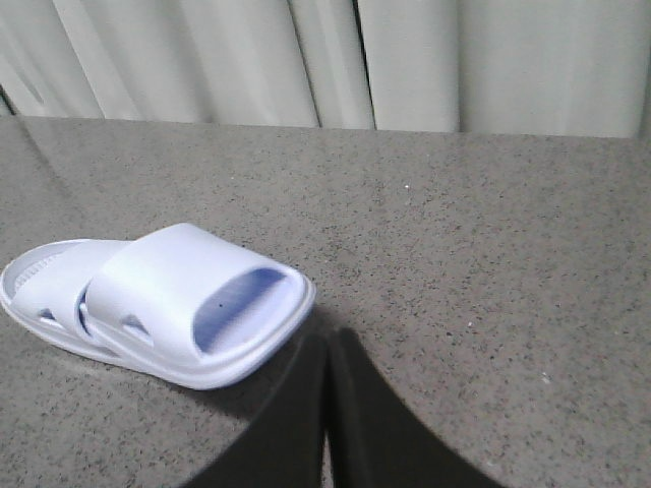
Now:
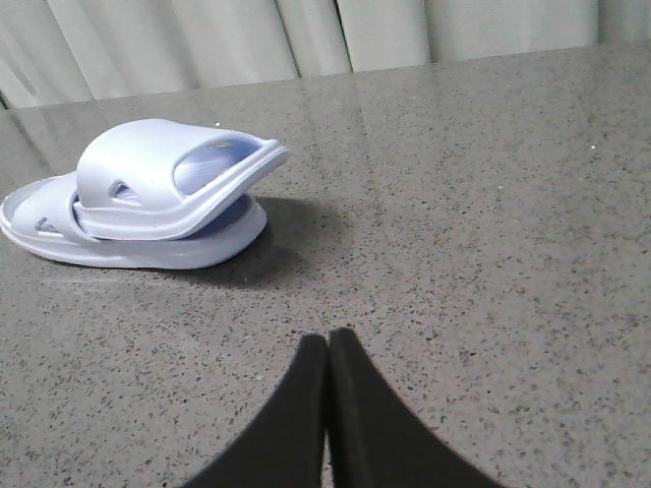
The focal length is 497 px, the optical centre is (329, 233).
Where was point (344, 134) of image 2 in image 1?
[365, 217]
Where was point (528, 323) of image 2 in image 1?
out of view
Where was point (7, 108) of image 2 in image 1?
[13, 113]
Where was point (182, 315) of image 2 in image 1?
[187, 447]
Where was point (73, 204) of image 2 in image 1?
[80, 306]
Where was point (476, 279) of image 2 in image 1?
[504, 459]
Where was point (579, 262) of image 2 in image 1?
[613, 456]
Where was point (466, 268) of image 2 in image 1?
[493, 442]
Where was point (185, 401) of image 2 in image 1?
out of view
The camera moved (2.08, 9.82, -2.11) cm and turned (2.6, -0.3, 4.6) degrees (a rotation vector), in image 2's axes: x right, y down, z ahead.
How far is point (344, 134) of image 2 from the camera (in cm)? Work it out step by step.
Same point in image 1: (365, 217)
Lens distortion: small
Without the rotation = (365, 217) rotated by (-2.6, 0.3, -4.6) degrees = (367, 237)
Shift in y = 237 - 134 = 103 px
Pixels from centre = 237 - 233 = 4 px
Depth = (focal length * move down - pixels from centre * move ahead) / shift = (497 * 9.82 - 4 * (-2.11)) / 103 = (4880.54 - (-8.44)) / 103 = 4888.98 / 103 = 47.5 cm
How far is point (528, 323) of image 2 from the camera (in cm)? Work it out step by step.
Same point in image 1: out of view, so can't triangulate
Depth ≈ 24.8 cm
